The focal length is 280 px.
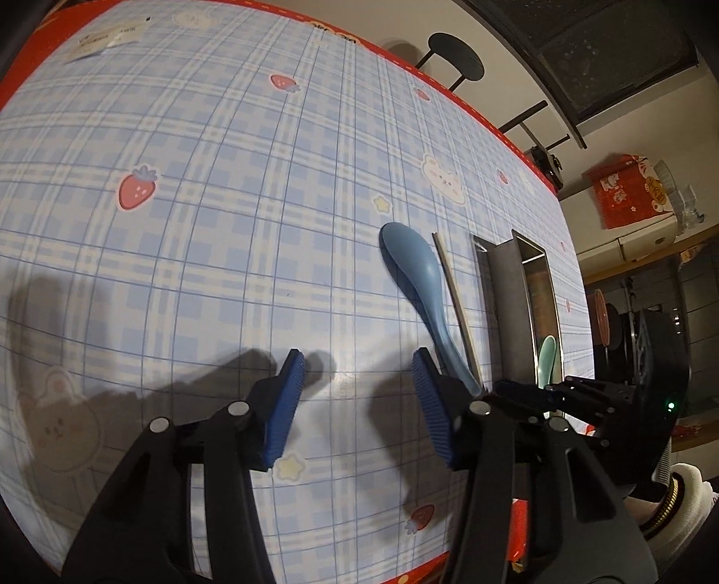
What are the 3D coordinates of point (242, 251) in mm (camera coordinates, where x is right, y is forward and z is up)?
(-65, 143, 21)

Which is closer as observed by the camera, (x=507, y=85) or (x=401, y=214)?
(x=401, y=214)

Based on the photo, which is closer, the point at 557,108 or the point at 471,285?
the point at 471,285

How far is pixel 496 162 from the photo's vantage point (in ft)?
1.278

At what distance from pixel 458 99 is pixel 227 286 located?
51.0cm

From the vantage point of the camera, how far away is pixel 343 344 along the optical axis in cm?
16.2

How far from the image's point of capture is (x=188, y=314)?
0.119 meters

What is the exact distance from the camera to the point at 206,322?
0.123 m

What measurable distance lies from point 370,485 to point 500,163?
0.493 meters

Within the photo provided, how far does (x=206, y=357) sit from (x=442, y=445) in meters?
0.112

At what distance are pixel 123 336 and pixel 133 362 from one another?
1.4 centimetres

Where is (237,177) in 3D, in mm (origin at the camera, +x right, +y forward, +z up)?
(-76, 150, 69)

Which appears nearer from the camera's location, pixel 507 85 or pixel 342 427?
pixel 342 427

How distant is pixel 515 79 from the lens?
879 mm

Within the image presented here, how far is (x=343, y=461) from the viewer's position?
140mm

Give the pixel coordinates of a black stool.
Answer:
[456,56]

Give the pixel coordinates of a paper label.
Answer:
(105,38)

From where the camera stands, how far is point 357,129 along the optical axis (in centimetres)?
22.1

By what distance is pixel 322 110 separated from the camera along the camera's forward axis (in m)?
0.205
